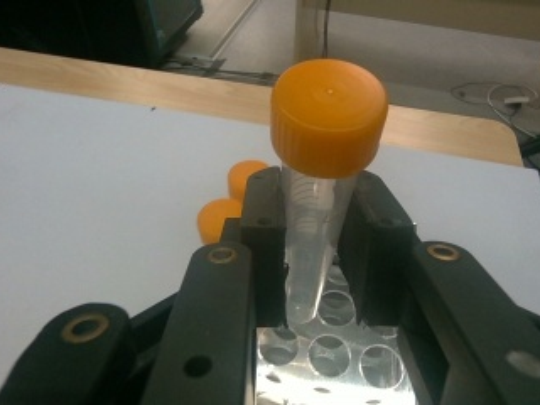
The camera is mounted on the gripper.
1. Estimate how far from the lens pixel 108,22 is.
1.408m, roughly.
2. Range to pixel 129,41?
1.486m, roughly.
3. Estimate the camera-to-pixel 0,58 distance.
Depth: 0.519m.
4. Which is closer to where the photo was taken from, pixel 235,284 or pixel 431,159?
Pixel 235,284 is closest.
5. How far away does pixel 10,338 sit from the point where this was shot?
Around 0.247m.
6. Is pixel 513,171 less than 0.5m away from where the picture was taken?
yes
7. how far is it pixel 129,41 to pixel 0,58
I'd say 1.082m.
